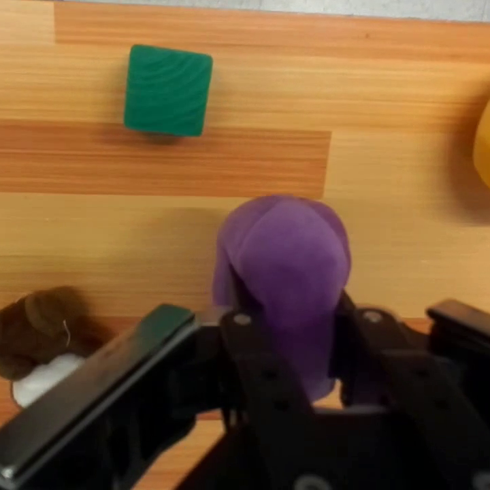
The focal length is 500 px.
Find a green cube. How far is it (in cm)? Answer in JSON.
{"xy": [168, 91], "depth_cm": 18.3}
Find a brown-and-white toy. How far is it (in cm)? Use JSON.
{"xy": [35, 334], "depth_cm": 22.1}
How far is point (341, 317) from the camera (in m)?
0.15
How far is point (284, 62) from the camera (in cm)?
21.5
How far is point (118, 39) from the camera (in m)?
0.21
